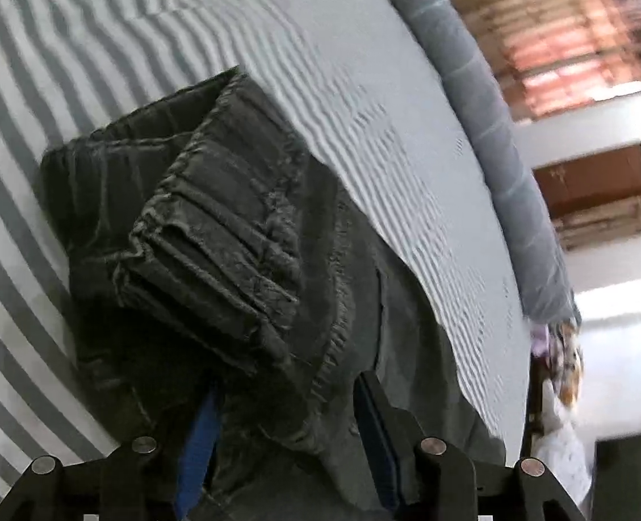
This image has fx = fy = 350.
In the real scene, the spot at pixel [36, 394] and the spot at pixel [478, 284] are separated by 63.8 cm, point to point.
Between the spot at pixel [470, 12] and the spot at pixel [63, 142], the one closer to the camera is the spot at pixel [63, 142].
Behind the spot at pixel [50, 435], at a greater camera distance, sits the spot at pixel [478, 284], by 50.2 cm.
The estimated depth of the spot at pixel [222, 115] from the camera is 13.7 cm.
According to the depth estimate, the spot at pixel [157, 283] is 9.3 cm from the camera.
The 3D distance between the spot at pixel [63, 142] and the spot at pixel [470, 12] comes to 359.5 cm.
